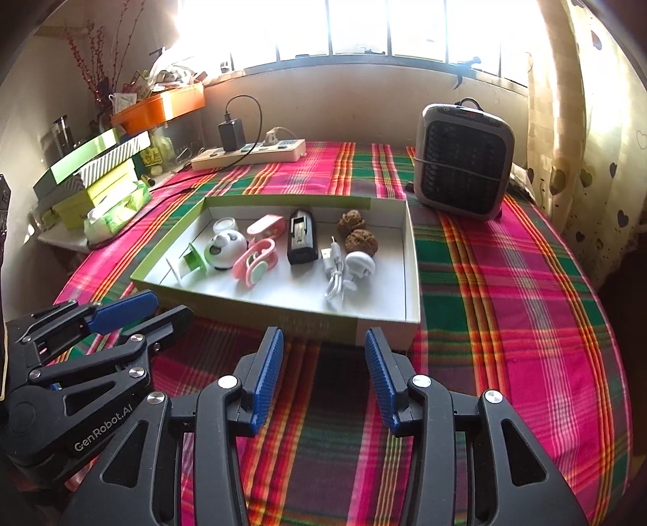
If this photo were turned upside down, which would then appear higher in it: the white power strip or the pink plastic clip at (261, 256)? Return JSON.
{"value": "the pink plastic clip"}

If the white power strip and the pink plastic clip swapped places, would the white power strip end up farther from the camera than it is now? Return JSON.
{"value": "no"}

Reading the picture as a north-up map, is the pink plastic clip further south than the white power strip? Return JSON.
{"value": "yes"}

